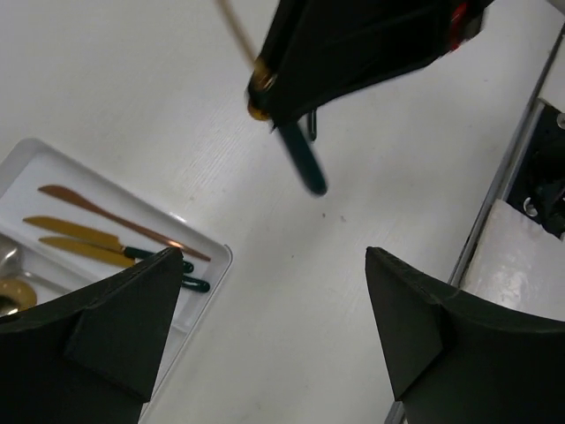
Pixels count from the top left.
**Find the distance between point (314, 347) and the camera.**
0.441 meters

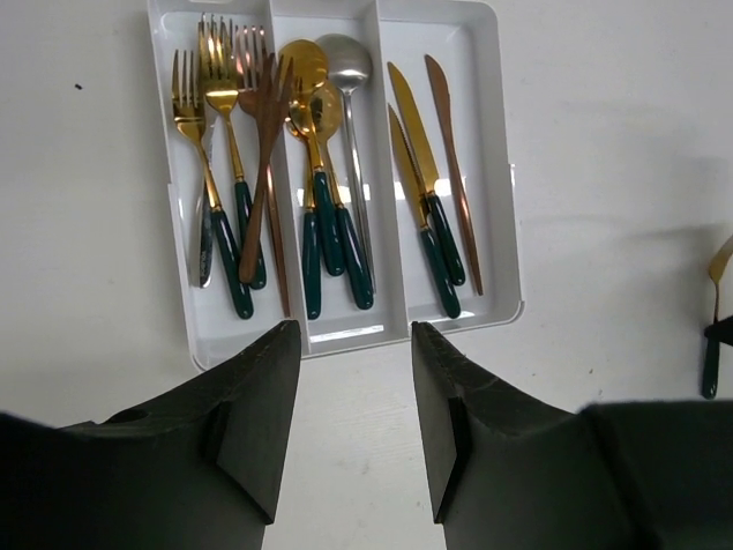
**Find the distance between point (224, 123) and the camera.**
0.340 meters

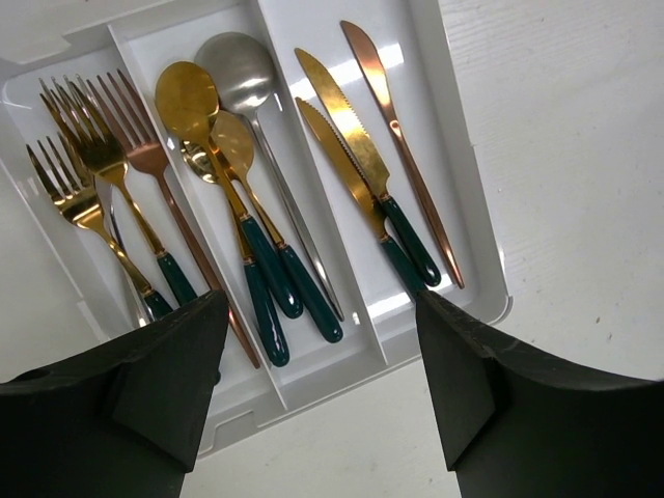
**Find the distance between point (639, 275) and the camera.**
0.378 meters

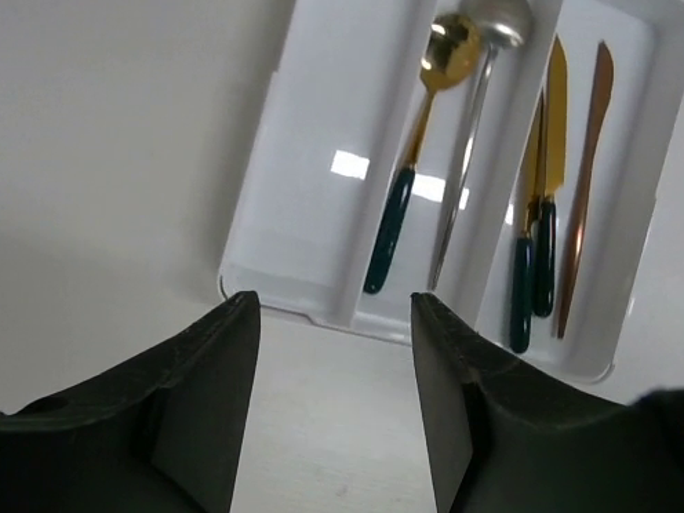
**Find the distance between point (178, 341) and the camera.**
0.106 meters

